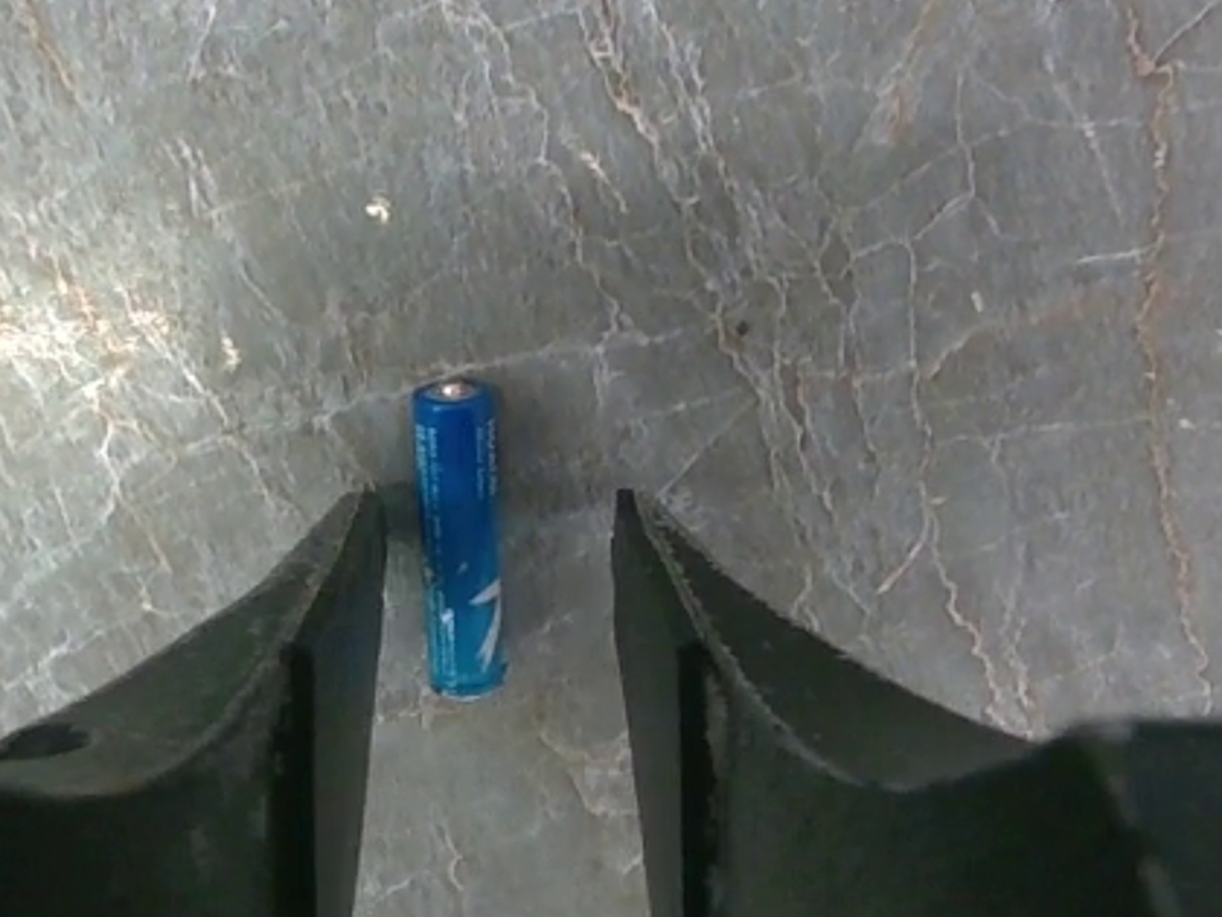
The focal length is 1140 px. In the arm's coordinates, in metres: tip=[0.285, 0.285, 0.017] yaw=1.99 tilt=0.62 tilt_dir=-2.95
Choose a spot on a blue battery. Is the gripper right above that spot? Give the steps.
Blue battery: at (458, 551)
Spot straight below the gripper: (492, 516)
Offset right in the picture: about -0.005 m
Offset up in the picture: about -0.003 m
Picture right, in the arm's axes = (cos(yaw), sin(yaw)) = (cos(1.99), sin(1.99)) = (-0.407, 0.913)
Picture up, in the arm's axes = (-sin(yaw), cos(yaw)) = (-0.913, -0.407)
Move = offset right * picture right + offset up * picture up = -0.005 * (-0.407, 0.913) + (-0.003) * (-0.913, -0.407) = (0.005, -0.003) m
Target = tip + move = (0.285, 0.285) + (0.005, -0.003) = (0.290, 0.282) m
Distance to move = sqrt(0.005^2 + (-0.003)^2) = 0.006 m
Lined up (within 0.02 m)? 0.006 < 0.02, so yes
